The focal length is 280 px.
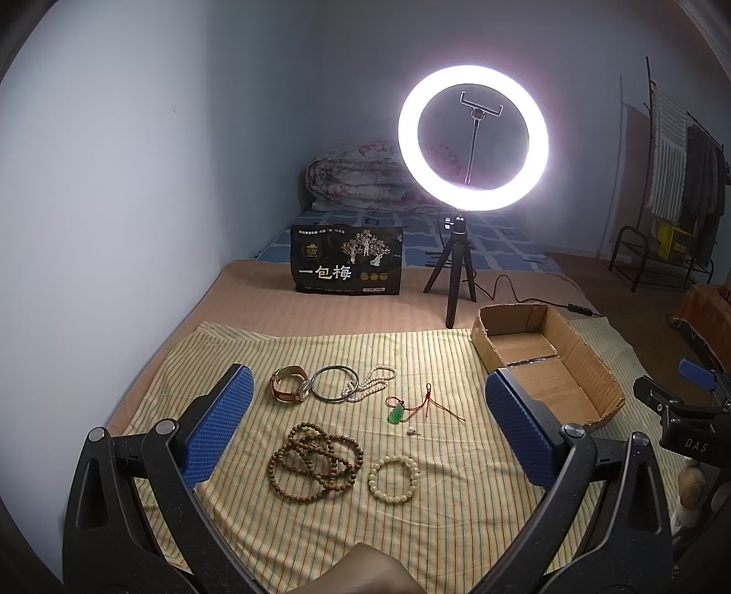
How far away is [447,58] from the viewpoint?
1.209m

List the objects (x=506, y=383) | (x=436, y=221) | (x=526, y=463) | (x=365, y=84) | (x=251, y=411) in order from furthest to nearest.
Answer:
(x=365, y=84), (x=436, y=221), (x=251, y=411), (x=506, y=383), (x=526, y=463)

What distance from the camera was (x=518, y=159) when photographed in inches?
15.11

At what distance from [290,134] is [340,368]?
1.020m

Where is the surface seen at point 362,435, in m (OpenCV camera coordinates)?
(-0.006, 0.184, 0.318)

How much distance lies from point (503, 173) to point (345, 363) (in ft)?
1.342

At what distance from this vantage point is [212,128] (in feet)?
1.737

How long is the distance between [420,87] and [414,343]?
43.5 cm

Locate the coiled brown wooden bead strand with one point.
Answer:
(315,462)

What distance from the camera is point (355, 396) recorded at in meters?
0.374

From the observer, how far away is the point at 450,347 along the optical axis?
18.13 inches

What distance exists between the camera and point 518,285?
2.144ft

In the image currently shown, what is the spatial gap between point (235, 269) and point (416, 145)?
530 mm

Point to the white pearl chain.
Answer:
(370, 389)

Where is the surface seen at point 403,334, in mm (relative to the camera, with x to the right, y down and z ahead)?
(64, 81, 489)

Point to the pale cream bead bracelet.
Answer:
(394, 469)

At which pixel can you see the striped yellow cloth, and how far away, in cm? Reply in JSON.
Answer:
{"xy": [320, 526], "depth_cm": 21.1}

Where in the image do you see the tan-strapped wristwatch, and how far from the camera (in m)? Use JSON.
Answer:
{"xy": [289, 391], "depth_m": 0.377}

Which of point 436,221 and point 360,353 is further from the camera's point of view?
point 436,221

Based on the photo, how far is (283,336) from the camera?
1.552 feet

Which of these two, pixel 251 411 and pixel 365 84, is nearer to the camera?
pixel 251 411

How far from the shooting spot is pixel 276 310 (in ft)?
1.820

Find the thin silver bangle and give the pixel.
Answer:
[335, 384]
